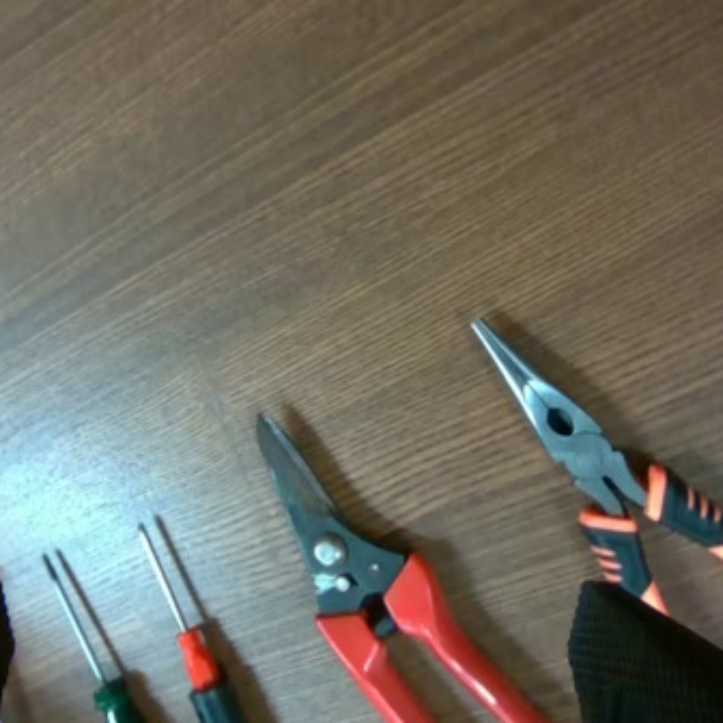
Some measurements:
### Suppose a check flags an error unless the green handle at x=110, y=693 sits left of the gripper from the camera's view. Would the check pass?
yes

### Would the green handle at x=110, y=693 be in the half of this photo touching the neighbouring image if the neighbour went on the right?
no

